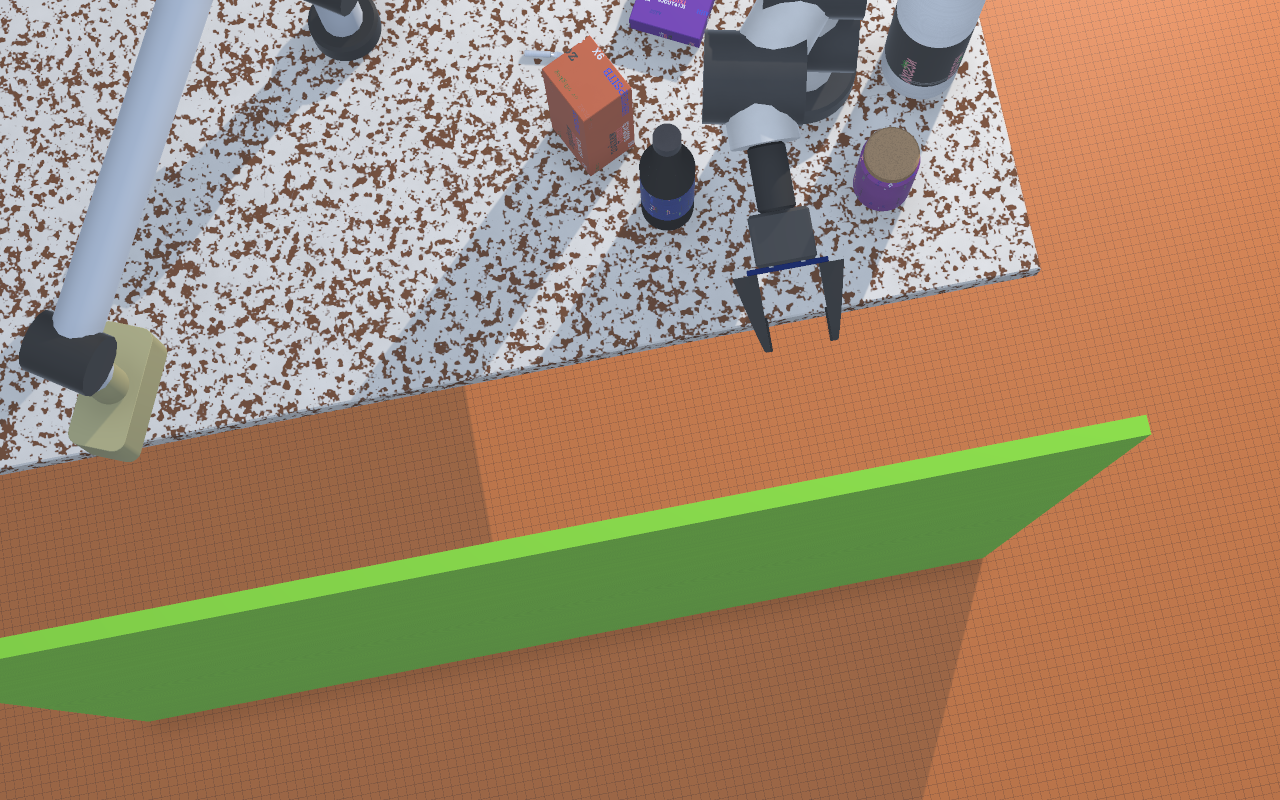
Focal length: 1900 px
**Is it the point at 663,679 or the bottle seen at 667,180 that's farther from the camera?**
point at 663,679

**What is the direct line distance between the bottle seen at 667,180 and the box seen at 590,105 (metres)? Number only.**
0.11

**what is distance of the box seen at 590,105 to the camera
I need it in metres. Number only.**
2.00

